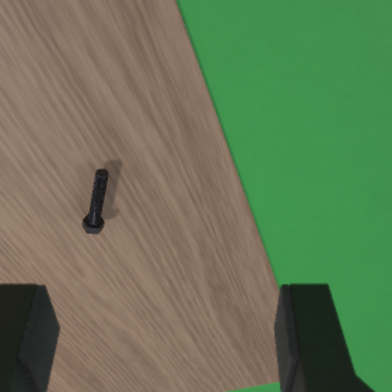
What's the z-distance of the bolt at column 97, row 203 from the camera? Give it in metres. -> 0.252 metres.
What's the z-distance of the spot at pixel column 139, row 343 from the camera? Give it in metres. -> 0.364 metres.
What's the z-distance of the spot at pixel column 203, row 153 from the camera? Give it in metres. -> 0.242 metres.
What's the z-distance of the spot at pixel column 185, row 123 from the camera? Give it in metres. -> 0.229 metres.
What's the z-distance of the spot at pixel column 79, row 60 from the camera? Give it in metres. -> 0.204 metres.
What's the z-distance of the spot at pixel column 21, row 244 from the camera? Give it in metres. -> 0.282 metres.
